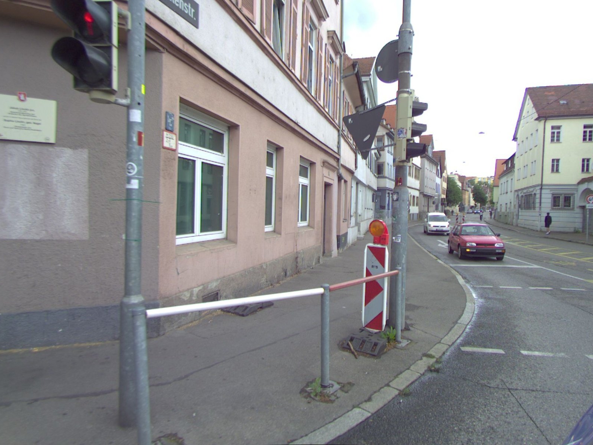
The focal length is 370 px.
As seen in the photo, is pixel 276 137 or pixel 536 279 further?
pixel 536 279

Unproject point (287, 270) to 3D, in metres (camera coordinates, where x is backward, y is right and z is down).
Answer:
(-8.59, -0.22, 1.07)

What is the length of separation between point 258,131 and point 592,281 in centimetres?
895

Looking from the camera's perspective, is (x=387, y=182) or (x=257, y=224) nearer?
(x=257, y=224)

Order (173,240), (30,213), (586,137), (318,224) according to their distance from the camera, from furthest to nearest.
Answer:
(586,137) > (318,224) > (173,240) > (30,213)

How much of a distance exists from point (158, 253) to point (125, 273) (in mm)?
389

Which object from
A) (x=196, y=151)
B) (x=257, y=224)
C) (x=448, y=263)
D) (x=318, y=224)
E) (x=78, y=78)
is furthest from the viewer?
(x=448, y=263)

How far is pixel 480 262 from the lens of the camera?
13069mm

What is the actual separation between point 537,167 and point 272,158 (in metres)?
39.0

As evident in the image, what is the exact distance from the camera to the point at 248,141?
636 cm

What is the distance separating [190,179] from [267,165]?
9.44ft

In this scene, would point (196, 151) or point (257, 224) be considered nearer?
point (196, 151)

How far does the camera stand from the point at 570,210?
113ft

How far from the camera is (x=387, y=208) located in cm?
3813

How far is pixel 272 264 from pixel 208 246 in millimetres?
2414

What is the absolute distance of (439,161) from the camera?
7439cm

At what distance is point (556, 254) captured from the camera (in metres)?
15.6

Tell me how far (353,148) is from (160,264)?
14.7m

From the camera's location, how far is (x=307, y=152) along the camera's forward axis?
9.81m

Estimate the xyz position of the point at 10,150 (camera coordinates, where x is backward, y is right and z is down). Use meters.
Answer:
(-3.68, -2.76, -0.67)

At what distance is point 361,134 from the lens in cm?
573

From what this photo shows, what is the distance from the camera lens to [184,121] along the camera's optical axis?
4.98 m

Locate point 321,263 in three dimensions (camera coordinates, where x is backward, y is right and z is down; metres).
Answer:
(-11.44, 0.78, 1.21)
